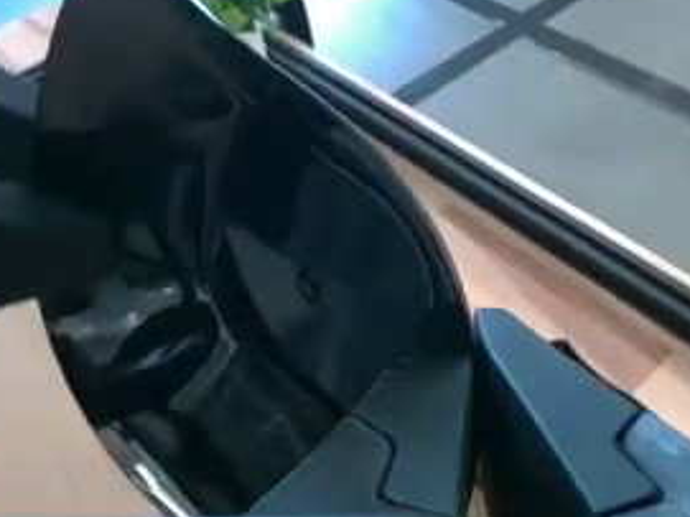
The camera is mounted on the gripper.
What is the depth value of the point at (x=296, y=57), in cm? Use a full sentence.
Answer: The point at (x=296, y=57) is at a depth of 65.4 cm.
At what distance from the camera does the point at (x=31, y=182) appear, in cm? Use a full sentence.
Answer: The point at (x=31, y=182) has a depth from the camera of 14.7 cm.
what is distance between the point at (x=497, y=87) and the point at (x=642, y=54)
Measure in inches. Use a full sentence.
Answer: Measured in 3D, the distance from the point at (x=497, y=87) to the point at (x=642, y=54) is 15.1 in.
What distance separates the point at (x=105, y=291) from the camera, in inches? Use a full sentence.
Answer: Relative to the camera, the point at (x=105, y=291) sits at a depth of 5.7 in.
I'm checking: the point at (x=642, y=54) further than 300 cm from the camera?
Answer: No
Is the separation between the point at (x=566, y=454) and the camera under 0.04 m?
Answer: No
